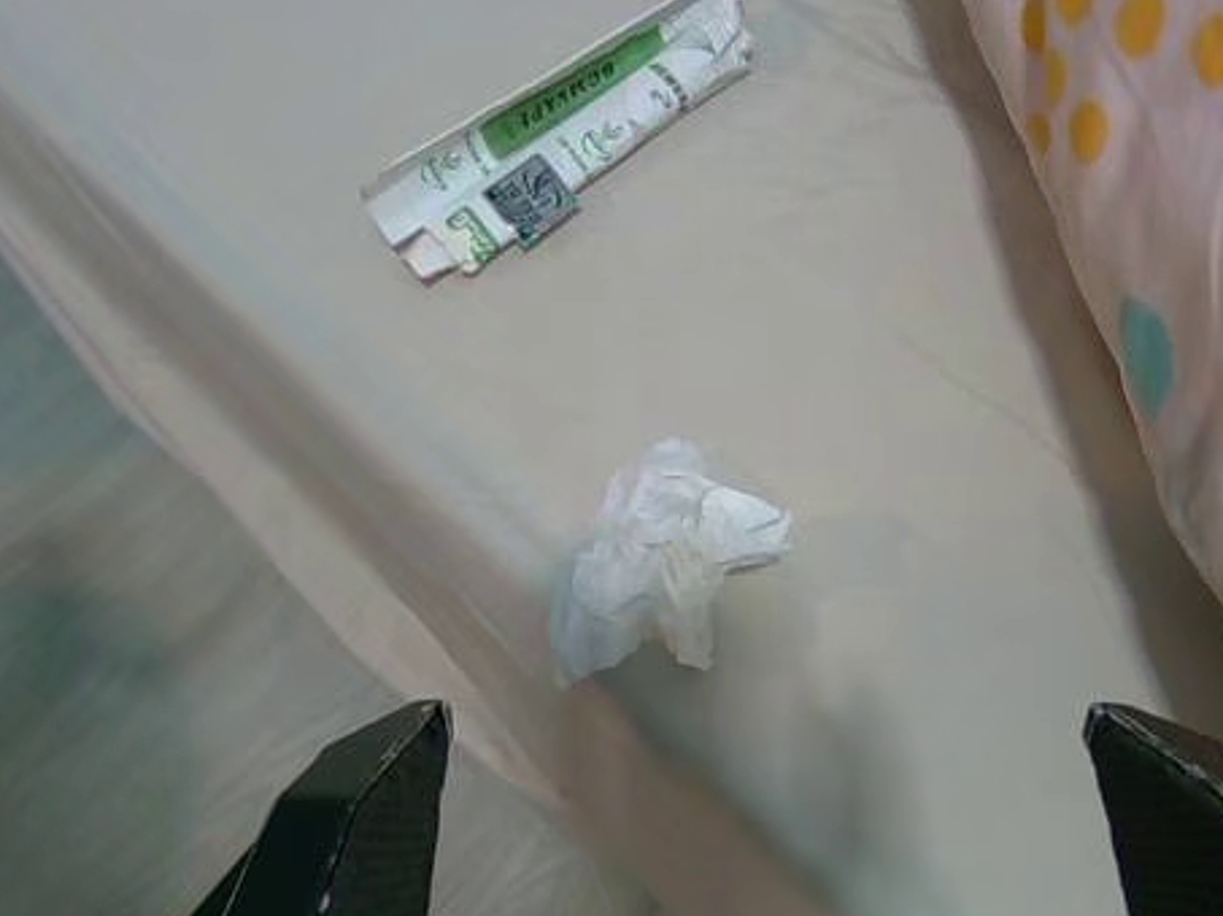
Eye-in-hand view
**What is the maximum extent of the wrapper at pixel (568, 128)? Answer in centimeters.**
14.6 centimeters

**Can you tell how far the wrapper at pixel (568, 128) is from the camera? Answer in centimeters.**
37.4 centimeters

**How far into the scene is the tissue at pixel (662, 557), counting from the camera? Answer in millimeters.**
306 millimeters

